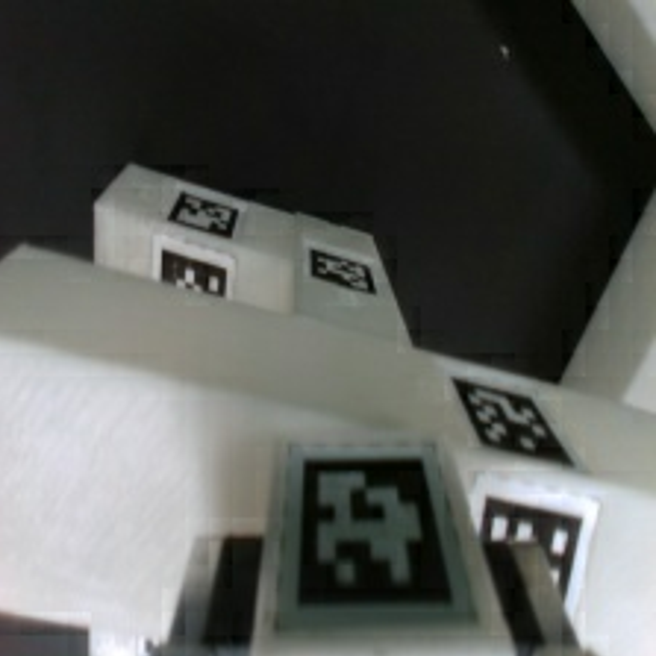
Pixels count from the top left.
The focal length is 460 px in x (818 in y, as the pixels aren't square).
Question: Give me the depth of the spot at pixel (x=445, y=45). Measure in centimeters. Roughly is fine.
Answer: It's 16 cm away.

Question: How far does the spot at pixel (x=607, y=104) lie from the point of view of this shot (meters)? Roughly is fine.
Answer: Around 0.17 m.

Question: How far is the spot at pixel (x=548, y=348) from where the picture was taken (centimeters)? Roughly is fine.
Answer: Looks like 18 cm.

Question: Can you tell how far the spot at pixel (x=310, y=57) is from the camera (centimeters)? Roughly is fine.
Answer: The spot at pixel (x=310, y=57) sits about 16 cm away.

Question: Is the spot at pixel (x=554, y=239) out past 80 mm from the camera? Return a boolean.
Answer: True

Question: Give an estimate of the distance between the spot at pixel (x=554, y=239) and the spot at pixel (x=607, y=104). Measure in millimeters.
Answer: Somewhere around 32 mm.

